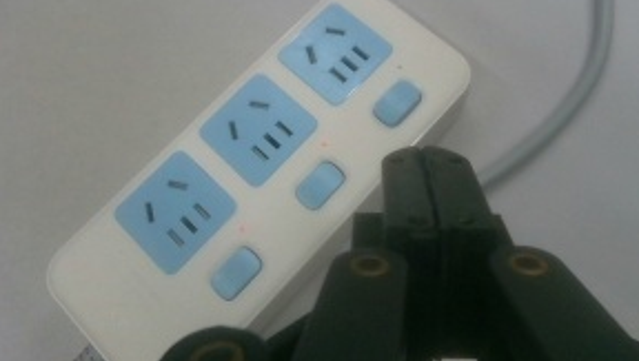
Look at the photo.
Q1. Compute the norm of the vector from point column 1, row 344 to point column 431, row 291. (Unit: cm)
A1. 19.9

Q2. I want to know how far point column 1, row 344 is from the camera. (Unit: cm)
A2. 21.2

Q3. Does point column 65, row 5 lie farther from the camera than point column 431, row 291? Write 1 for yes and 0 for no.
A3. 1

